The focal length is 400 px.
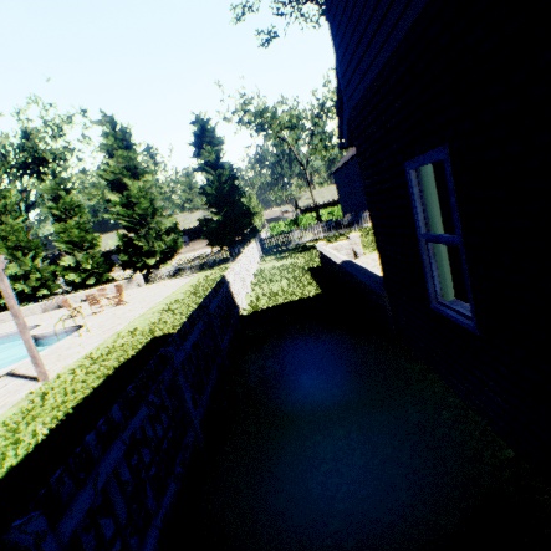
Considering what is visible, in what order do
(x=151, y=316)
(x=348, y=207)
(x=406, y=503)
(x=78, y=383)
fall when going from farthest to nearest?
1. (x=348, y=207)
2. (x=151, y=316)
3. (x=78, y=383)
4. (x=406, y=503)

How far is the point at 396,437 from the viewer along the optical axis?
384 cm

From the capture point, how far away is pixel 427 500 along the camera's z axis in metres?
2.84

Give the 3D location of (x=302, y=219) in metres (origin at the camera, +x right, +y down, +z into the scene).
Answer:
(3.89, -7.51, 56.34)

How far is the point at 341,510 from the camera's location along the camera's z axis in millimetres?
2943

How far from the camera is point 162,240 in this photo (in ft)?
111

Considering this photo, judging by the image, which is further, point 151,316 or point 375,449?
point 151,316

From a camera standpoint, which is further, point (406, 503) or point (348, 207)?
point (348, 207)

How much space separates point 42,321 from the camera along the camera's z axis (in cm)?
2514

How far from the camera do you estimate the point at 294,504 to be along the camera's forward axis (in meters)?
3.26

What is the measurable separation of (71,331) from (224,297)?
13016mm

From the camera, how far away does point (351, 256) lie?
16170 mm

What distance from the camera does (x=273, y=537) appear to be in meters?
2.97

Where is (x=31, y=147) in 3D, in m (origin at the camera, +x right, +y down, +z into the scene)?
(-25.35, -13.07, 43.42)

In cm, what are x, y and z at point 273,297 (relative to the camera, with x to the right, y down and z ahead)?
(-7, 78, 1267)

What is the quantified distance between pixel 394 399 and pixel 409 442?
965mm

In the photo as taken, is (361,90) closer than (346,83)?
Yes

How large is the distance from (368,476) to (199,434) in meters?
2.19

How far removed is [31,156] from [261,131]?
1087 inches

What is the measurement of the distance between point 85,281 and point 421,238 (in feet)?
111

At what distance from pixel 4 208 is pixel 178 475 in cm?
3641

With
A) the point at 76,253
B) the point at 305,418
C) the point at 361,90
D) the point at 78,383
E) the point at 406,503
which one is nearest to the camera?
the point at 406,503

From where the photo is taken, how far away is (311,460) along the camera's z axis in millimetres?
3850
